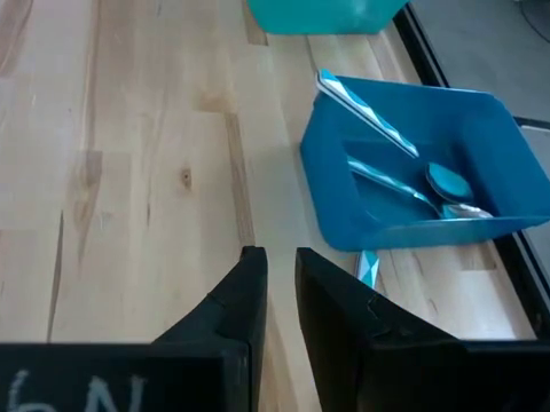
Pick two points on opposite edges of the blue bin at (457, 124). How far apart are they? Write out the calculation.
Physical span ≈ 19.2 cm
Edges: (304, 167), (531, 152)
Apparent span = √((531 − 304)² + (167 − 152)²) = 227 px
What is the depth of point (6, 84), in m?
0.28
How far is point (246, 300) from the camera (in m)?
0.07
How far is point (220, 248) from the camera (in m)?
0.26
